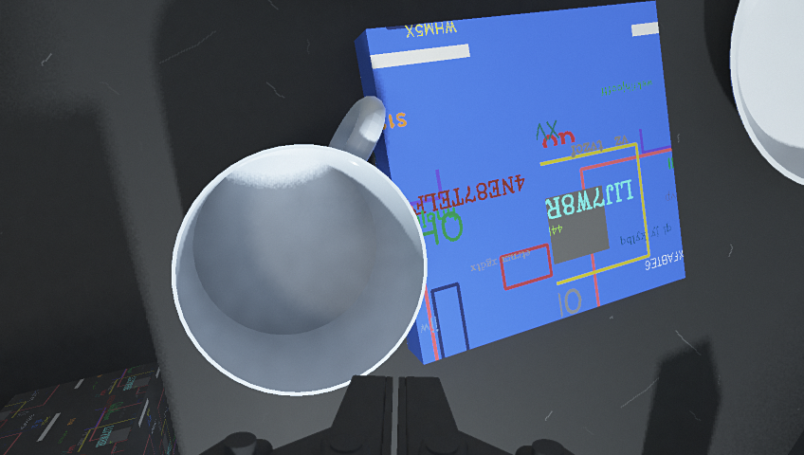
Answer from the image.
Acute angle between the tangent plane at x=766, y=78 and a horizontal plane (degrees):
0 degrees
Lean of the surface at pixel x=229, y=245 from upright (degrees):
90 degrees
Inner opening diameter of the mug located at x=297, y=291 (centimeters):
8.6 cm
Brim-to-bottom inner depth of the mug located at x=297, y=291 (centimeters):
7.4 cm
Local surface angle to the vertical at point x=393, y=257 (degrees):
1 degree
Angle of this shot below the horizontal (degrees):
74 degrees
